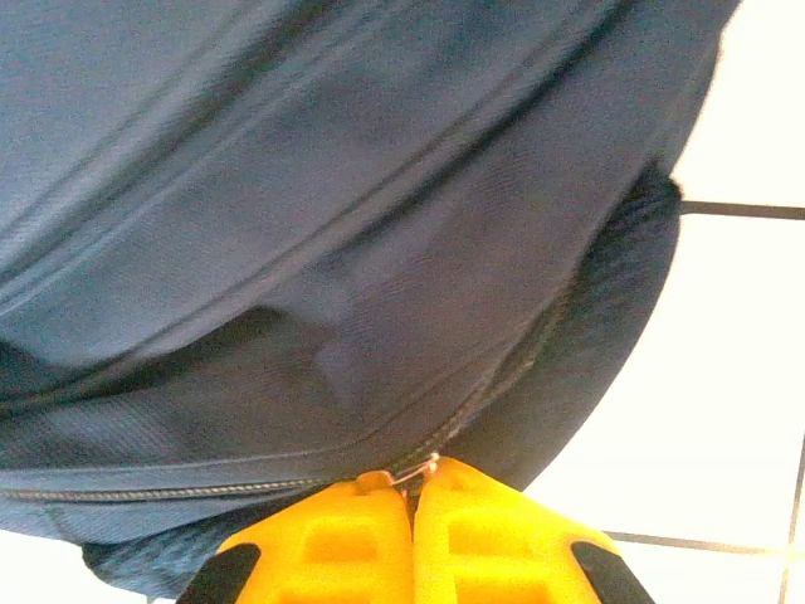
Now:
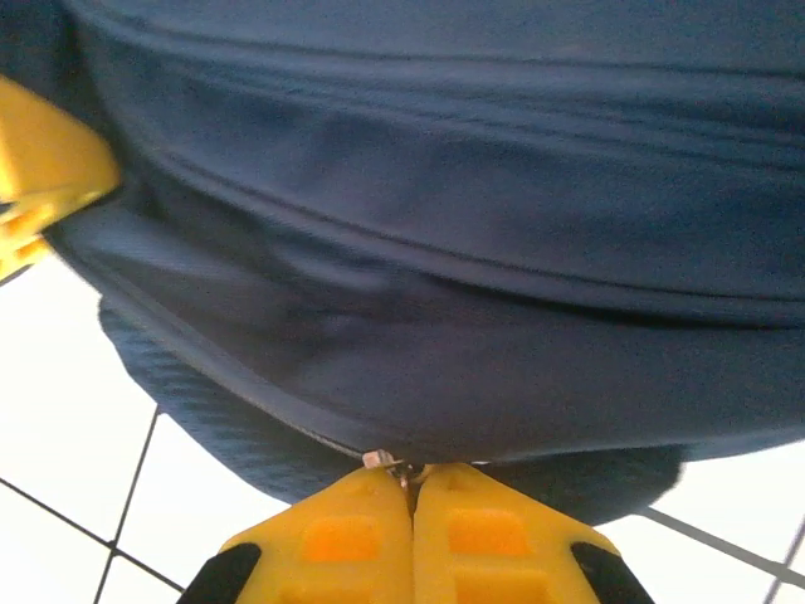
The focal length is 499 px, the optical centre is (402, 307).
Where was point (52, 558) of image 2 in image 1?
out of view
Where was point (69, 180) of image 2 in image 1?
out of view
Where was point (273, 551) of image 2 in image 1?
on the gripper
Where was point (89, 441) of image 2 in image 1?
out of view
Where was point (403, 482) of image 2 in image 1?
on the gripper
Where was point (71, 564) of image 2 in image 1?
out of view
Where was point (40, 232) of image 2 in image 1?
out of view
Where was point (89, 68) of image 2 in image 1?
out of view
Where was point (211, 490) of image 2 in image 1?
out of view
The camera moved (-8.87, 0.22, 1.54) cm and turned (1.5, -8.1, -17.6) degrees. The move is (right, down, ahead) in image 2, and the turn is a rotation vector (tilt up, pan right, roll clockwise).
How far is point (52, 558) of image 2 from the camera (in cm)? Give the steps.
Same point in image 1: out of view, so can't triangulate
Depth ~ 19.6 cm
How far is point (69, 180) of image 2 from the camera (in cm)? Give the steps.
Same point in image 1: out of view, so can't triangulate
Depth ~ 11.9 cm
